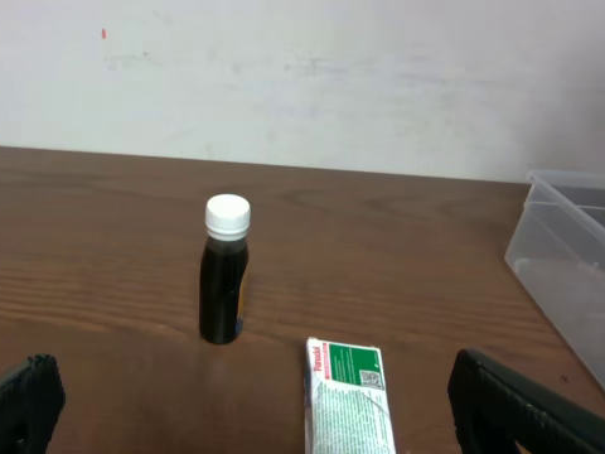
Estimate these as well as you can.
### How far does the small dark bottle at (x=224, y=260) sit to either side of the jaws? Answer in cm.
About 1.4 centimeters left, I think.

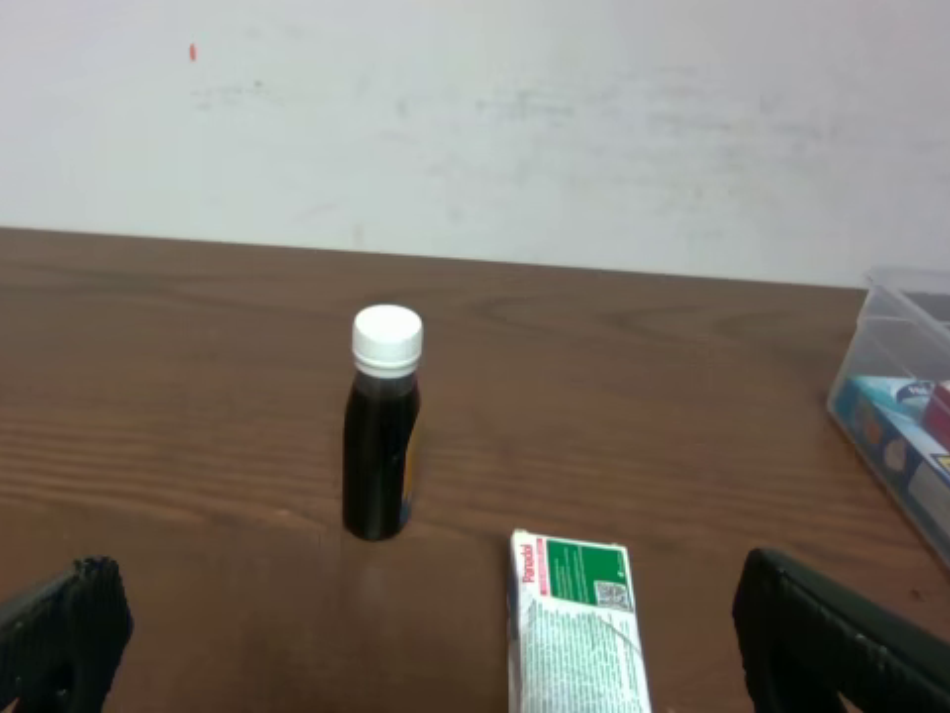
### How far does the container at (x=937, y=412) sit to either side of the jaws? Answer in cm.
About 28.1 centimeters right, I think.

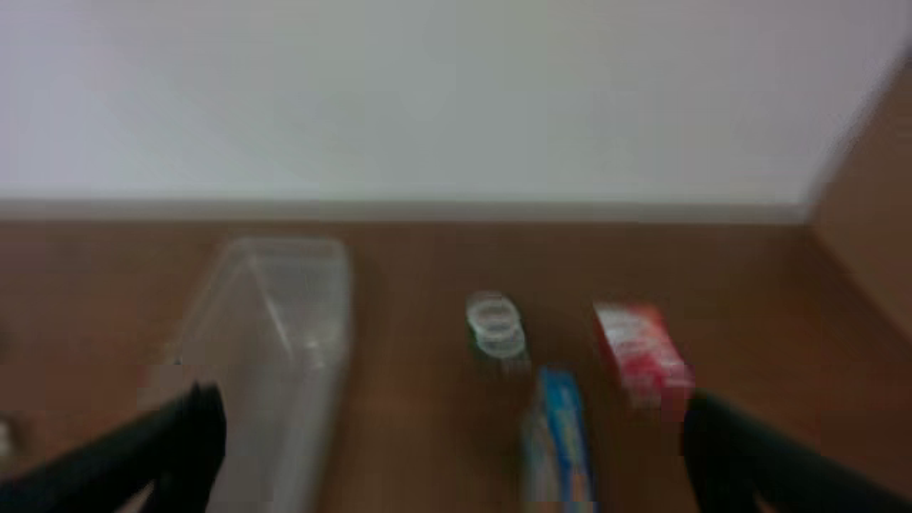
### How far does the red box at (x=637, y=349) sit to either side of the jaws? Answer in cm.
About 19.1 centimeters right, I think.

